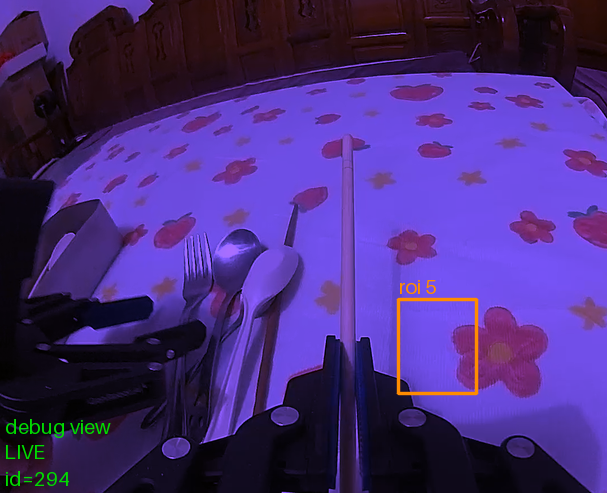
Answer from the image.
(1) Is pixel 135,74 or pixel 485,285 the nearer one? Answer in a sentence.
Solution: That's pixel 485,285.
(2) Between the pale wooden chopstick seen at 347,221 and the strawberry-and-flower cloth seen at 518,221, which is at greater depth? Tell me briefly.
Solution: The strawberry-and-flower cloth, I'd say.
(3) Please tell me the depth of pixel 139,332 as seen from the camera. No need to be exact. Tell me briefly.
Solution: Depth: 24 centimeters.
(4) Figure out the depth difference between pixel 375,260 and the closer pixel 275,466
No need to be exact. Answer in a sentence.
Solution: That's about 17 centimeters.
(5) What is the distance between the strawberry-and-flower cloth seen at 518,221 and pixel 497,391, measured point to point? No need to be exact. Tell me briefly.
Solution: Approximately 14 centimeters.
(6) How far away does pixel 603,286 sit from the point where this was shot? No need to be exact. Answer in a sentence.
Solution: I'd say 16 centimeters.
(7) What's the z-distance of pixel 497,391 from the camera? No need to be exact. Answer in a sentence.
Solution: Its depth is about 14 centimeters.
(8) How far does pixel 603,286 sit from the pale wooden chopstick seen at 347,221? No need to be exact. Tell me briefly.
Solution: Somewhere around 18 centimeters.
